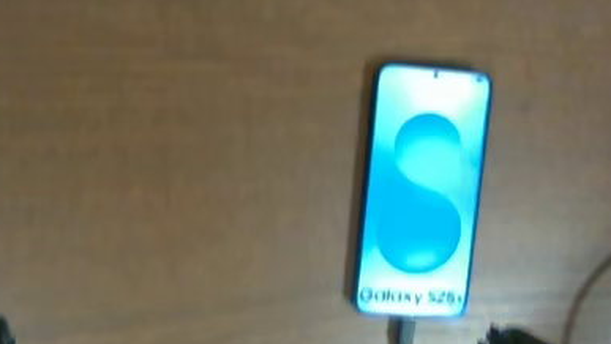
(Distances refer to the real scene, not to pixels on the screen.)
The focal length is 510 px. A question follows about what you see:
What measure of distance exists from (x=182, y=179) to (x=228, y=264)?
0.200 feet

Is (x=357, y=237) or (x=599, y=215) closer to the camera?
(x=357, y=237)

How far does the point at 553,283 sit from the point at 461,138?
0.126m

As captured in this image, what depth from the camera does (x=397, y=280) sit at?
1.104 feet

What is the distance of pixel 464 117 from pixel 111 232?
23.3 cm

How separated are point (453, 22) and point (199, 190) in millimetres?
196

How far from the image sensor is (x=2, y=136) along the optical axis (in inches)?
11.31

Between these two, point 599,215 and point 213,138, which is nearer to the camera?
point 213,138

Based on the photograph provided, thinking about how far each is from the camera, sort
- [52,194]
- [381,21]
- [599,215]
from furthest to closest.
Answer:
[599,215], [381,21], [52,194]

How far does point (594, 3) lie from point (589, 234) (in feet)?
0.514

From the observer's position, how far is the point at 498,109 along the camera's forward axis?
1.154 ft

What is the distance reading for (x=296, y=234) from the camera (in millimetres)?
329

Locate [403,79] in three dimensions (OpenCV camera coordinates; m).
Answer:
(0.060, -0.058, 0.327)

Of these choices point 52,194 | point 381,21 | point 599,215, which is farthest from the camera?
point 599,215

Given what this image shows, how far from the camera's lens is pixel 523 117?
0.356 m

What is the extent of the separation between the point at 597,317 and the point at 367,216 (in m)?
0.188

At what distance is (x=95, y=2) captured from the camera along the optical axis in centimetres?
29.3

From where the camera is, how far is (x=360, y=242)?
1.094ft

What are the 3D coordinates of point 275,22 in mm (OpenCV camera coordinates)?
(-19, -92, 317)

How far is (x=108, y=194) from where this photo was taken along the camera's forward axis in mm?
303

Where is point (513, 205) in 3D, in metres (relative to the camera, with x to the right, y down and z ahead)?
(0.139, 0.023, 0.359)

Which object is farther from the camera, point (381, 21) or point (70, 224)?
point (381, 21)

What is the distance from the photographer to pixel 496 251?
359mm
